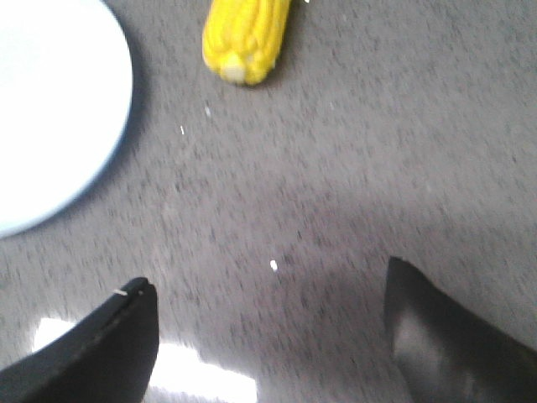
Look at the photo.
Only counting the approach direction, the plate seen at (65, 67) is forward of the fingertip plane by 0.20 m.
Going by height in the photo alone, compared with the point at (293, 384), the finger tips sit higher.
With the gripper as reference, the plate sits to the left.
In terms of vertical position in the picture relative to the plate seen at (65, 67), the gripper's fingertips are further down.
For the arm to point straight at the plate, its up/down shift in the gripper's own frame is 0.05 m up.
